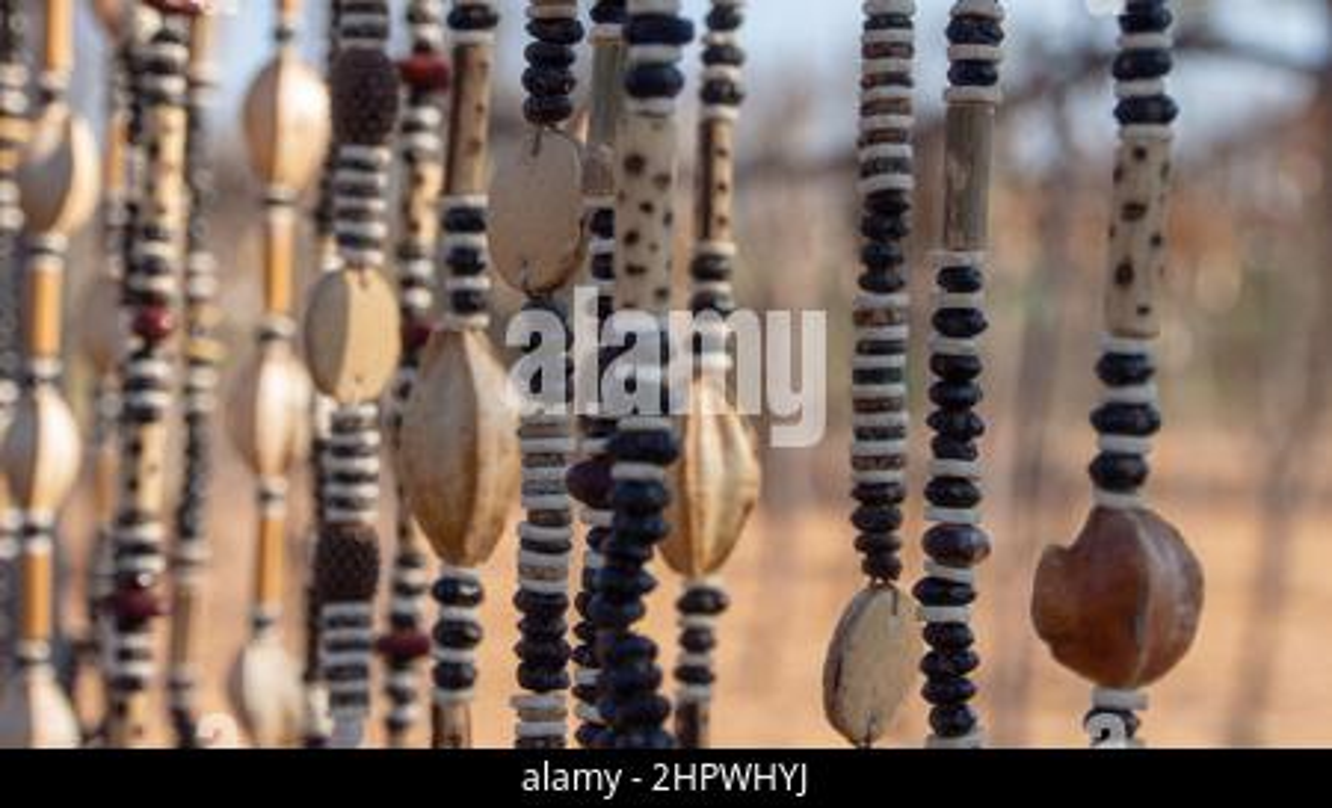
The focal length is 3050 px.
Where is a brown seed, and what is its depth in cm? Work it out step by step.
Pixel: (1120, 599)
Edges: (1090, 679), (1149, 513)
Size in the image = √((1149 - 1090)² + (679 - 513)²) = 176 px
True size ≈ 2.4 cm
Depth = focal length · true size / size in the image = 3050 · 2.4 / 176 = 41.6 cm
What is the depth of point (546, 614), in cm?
46.9
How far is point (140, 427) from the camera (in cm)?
60.9
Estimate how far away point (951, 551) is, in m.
0.44
